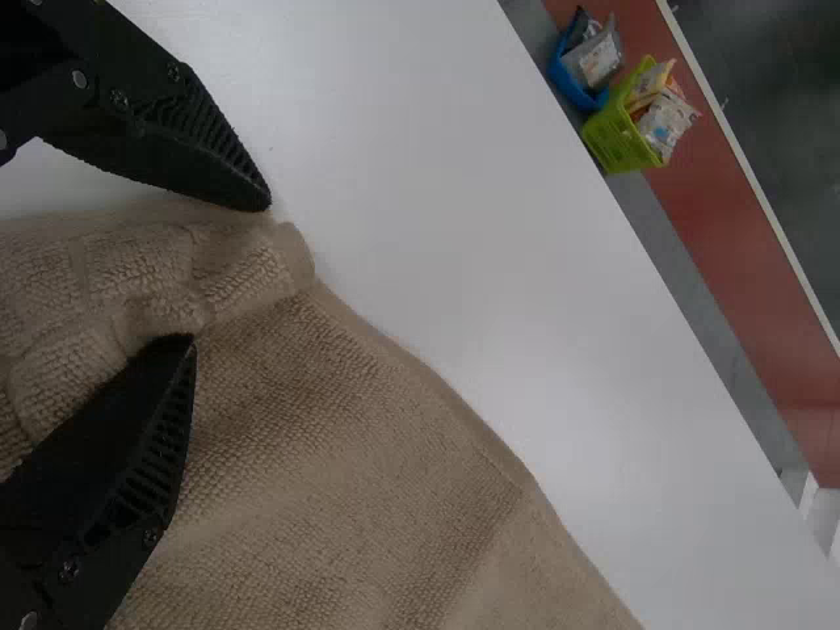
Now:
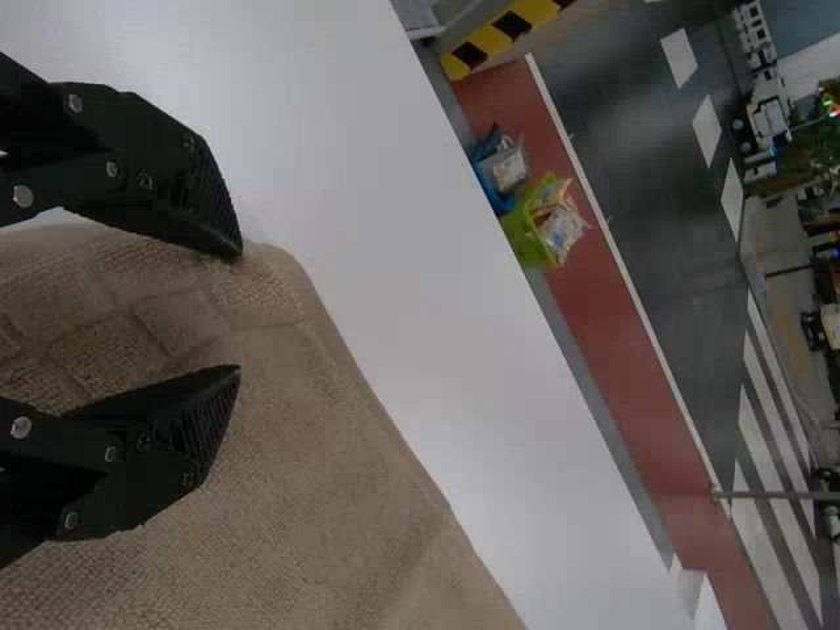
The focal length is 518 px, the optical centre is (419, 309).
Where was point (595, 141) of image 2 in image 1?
[704, 9]
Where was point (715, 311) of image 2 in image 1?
out of view
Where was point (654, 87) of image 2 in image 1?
out of view
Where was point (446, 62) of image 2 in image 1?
out of view
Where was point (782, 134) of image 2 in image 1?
out of view
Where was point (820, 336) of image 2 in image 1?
out of view
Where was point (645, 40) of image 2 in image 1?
out of view
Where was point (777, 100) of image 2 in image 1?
out of view
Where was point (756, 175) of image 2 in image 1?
out of view
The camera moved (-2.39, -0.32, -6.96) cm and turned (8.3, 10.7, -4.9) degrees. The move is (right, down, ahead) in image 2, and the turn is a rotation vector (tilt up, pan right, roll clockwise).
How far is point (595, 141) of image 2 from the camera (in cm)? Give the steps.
In image 1: (704, 9)
Lens distortion: small
Without the rotation = (704, 9) rotated by (-8.3, -10.7, 4.9) degrees = (593, 138)
Shift in y = 138 - 141 = -3 px, too small to triangulate
Estimated depth ≈ 309.3 cm
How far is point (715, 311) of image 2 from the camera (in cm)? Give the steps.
In image 1: out of view, so can't triangulate
Estimated depth ≈ 429.8 cm
